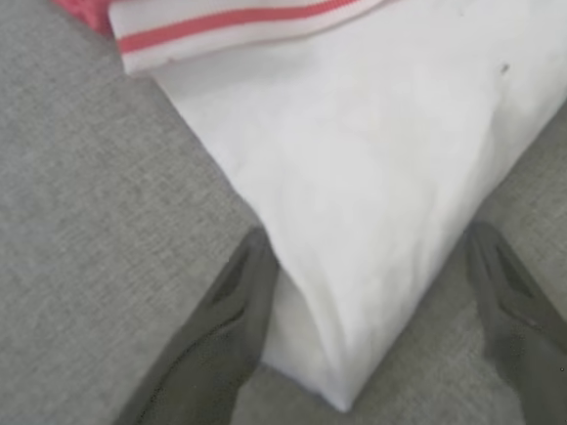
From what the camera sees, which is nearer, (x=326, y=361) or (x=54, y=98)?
(x=326, y=361)

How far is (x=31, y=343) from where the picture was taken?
107 millimetres

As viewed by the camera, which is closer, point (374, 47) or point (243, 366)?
point (243, 366)

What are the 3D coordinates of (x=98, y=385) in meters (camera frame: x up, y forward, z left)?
(-0.034, 0.101, 0.035)

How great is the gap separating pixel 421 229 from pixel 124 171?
7.3 cm

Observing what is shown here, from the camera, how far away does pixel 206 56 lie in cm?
12.3

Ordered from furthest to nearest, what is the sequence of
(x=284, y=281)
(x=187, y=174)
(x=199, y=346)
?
(x=187, y=174) → (x=284, y=281) → (x=199, y=346)

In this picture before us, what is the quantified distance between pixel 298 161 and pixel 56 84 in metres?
0.077

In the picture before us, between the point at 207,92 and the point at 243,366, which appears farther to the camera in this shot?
the point at 207,92

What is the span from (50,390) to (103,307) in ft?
0.059

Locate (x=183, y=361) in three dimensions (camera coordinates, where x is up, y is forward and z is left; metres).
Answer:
(-0.022, 0.076, 0.015)

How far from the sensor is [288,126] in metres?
0.115

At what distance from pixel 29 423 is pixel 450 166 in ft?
0.315

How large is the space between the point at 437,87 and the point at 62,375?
9.9cm

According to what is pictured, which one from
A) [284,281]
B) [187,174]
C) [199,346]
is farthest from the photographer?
[187,174]

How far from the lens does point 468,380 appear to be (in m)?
0.090

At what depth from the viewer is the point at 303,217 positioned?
4.01 inches

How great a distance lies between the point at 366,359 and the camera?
8.8 centimetres

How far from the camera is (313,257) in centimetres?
9.6

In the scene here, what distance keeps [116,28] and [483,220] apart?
95mm

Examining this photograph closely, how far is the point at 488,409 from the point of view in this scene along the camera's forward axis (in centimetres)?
8.7

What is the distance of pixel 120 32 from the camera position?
0.116 meters

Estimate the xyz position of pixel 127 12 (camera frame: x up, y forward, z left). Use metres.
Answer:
(0.046, 0.115, 0.035)
